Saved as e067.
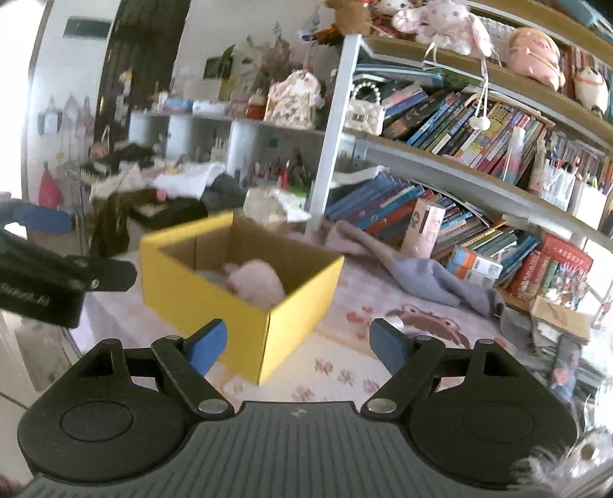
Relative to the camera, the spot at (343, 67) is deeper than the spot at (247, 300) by 9 inches.
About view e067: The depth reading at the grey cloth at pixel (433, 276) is 25 inches.
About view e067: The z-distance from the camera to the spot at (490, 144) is 23 inches.
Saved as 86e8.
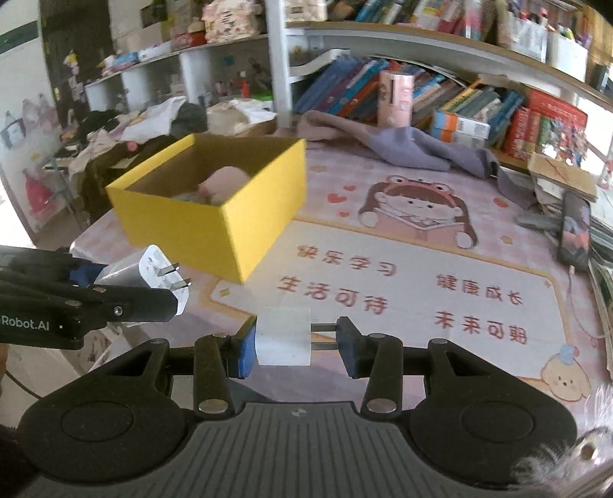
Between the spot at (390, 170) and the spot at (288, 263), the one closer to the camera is the spot at (288, 263).
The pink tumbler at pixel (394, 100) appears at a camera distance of 23 inches.
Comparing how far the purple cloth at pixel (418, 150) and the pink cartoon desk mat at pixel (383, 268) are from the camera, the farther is the purple cloth.
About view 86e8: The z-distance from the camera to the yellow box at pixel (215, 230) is 12 inches.
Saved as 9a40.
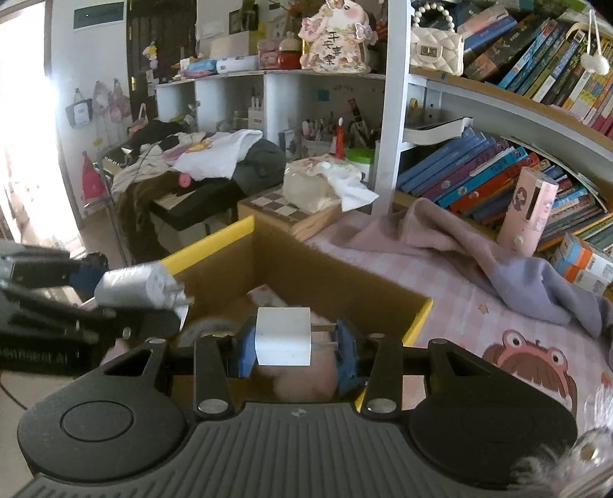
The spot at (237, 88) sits 41 inches from the camera.
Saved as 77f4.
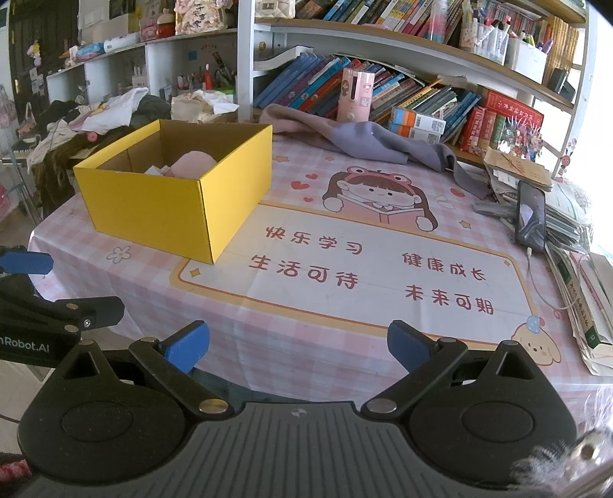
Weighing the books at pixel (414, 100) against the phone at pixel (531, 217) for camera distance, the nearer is the phone.
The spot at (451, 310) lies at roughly 12 inches from the camera.
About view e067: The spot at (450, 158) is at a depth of 26 inches.
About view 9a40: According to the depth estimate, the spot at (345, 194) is 17 inches from the camera.
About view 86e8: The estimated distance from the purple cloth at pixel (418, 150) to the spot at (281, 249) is 16 inches.
